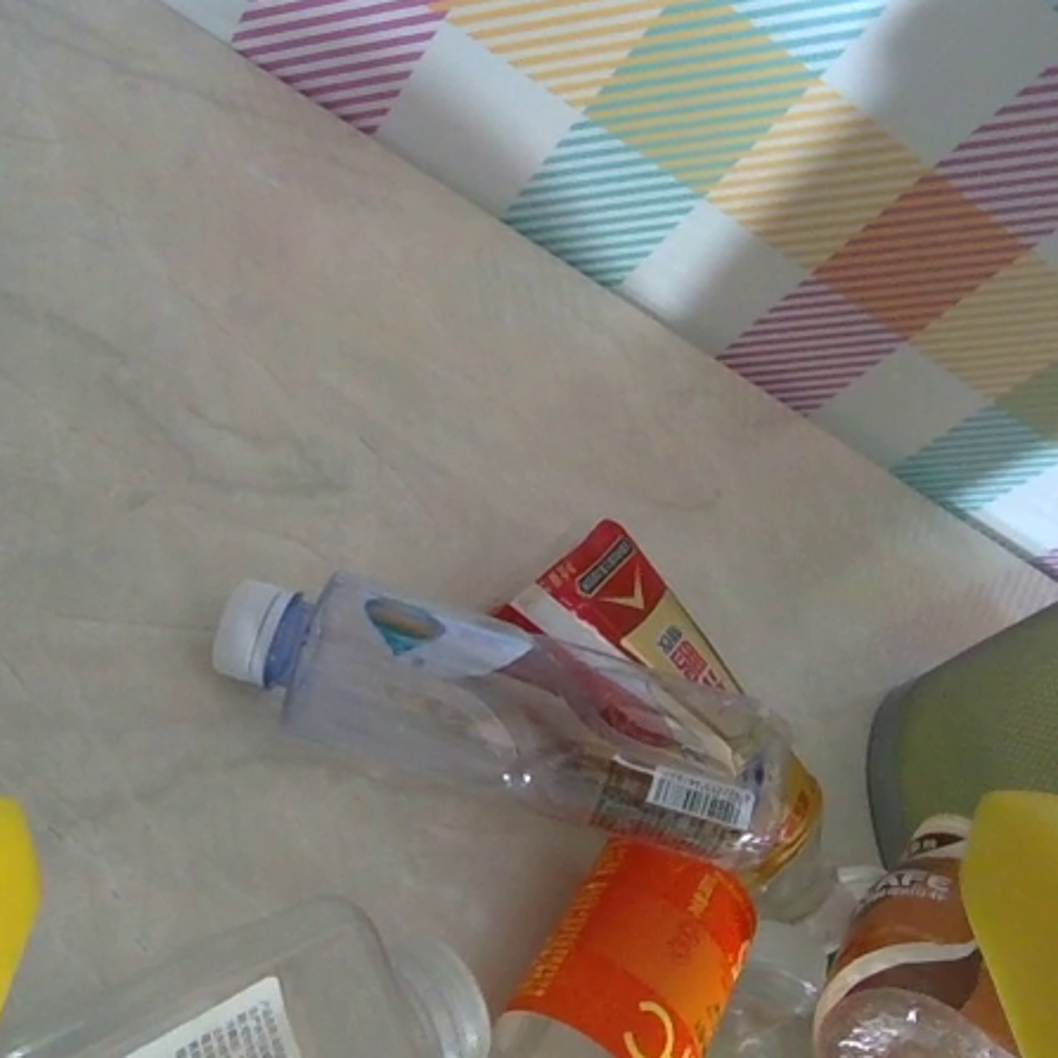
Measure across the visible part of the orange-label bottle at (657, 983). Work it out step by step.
True span ≈ 5.7 cm
Edges: (547, 937), (724, 1012)
Span in pixels = √((724 − 547)² + (1012 − 937)²) = 192 px
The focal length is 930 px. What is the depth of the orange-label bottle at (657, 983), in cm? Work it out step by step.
Depth = focal length × true span / span in pixels = 930 × 5.7 / 192 = 27.6 cm
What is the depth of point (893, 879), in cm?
32.8
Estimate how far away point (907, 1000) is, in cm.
26.8
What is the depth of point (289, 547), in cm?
35.0
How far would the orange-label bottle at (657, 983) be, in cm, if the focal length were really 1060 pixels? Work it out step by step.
Depth = focal length × true span / span in pixels = 1060 × 5.7 / 192 = 31.5 cm
